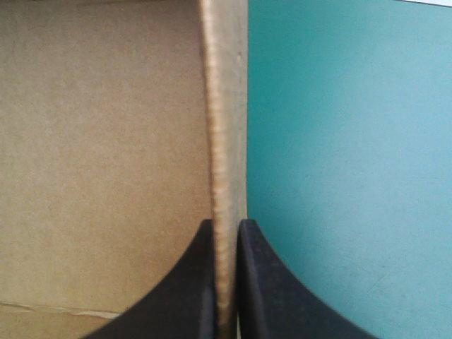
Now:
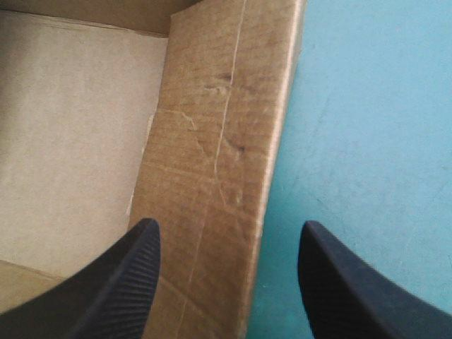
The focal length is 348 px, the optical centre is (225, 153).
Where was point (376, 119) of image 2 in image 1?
[344, 225]
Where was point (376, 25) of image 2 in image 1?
[350, 166]
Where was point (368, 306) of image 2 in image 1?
on the gripper
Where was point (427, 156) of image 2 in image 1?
[376, 254]
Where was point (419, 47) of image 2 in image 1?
[376, 183]
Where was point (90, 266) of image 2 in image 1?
on the gripper
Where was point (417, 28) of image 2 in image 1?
[376, 171]
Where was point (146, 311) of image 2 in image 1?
on the gripper
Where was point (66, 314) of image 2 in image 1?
on the gripper
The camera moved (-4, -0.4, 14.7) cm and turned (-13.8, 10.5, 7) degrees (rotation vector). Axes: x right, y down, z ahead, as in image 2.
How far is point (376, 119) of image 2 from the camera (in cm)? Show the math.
Match in image 1: (344, 225)
Lens distortion: small
Corrected for the turn = (344, 225) rotated by (13.8, -10.5, -7) degrees = (277, 129)
Disparity in x = 277 − 376 = -99 px
Pixels from centre = 277 − 225 = 52 px
Depth = (focal length × move right − pixels from centre × move ahead) ÷ disparity = (348 × (-4) − 52 × 14.7) ÷ (-99) = (-1392 − 764.4) ÷ (-99) = -2156.4 ÷ (-99) = 21.8 cm
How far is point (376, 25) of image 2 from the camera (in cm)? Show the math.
Match in image 1: (350, 166)
Lens distortion: small
Corrected for the turn = (350, 166) rotated by (13.8, -10.5, -7) degrees = (279, 71)
Disparity in x = 279 − 376 = -97 px
Pixels from centre = 279 − 225 = 54 px
Depth = (focal length × move right − pixels from centre × move ahead) ÷ disparity = (348 × (-4) − 54 × 14.7) ÷ (-97) = (-1392 − 793.8) ÷ (-97) = -2185.8 ÷ (-97) = 22.5 cm
